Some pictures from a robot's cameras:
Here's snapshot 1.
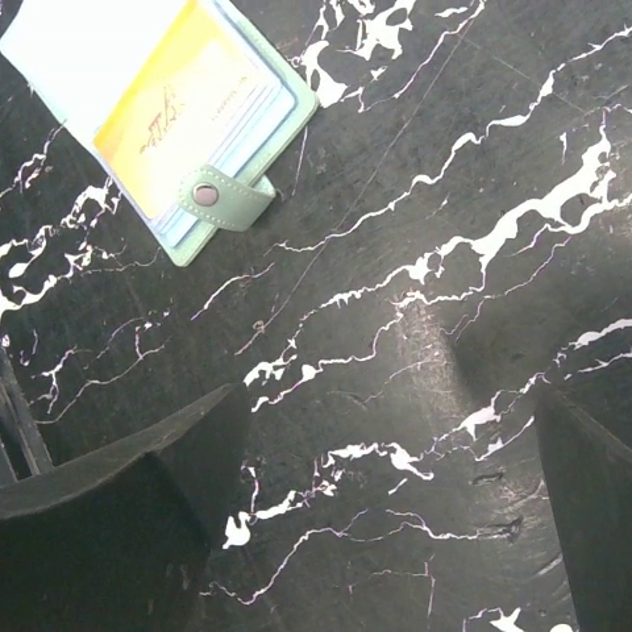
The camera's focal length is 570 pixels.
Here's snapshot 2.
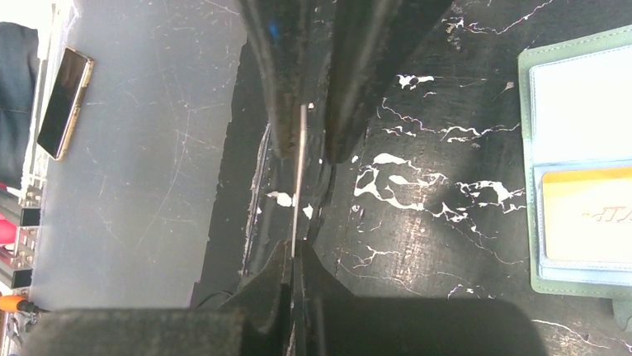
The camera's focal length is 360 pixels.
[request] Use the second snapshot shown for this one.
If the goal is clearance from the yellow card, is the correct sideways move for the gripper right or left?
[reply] left
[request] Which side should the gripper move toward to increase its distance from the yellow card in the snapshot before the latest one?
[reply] right
